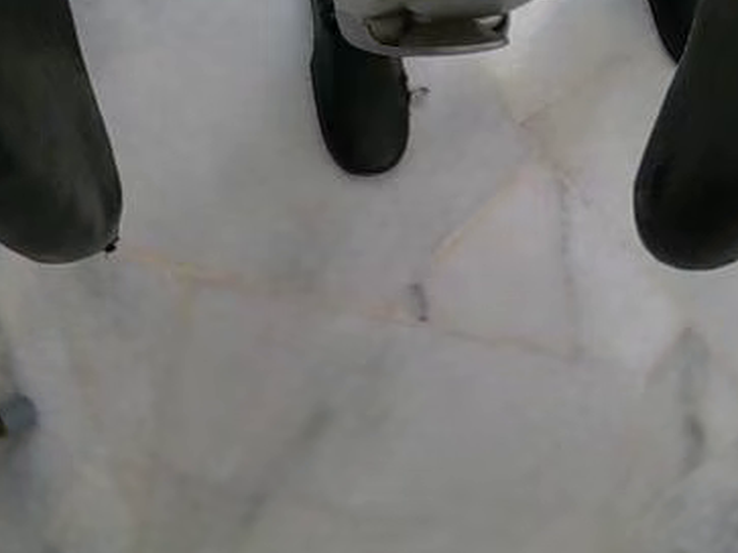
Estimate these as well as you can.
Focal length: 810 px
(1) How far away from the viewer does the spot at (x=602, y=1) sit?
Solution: about 62.9 cm
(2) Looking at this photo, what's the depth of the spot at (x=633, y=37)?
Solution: about 63.0 cm
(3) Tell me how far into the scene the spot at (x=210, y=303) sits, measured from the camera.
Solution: about 63.2 cm
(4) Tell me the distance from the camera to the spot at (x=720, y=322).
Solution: about 65.6 cm
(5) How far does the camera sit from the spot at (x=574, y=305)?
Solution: about 64.4 cm
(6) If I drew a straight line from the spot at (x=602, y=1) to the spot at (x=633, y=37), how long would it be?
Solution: about 3.7 cm
